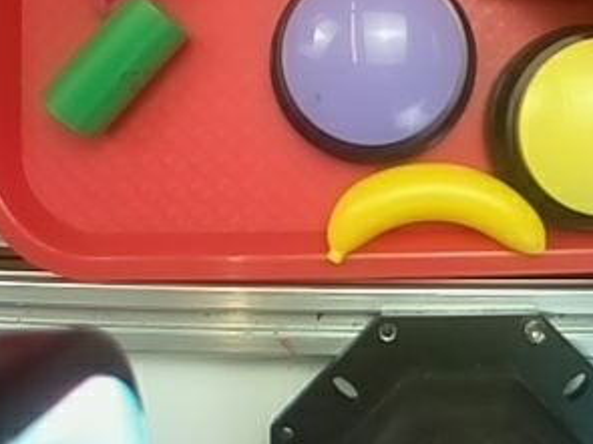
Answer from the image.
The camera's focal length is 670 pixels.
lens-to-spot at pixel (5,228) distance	29 cm
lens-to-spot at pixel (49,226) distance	30 cm
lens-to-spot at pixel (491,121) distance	27 cm
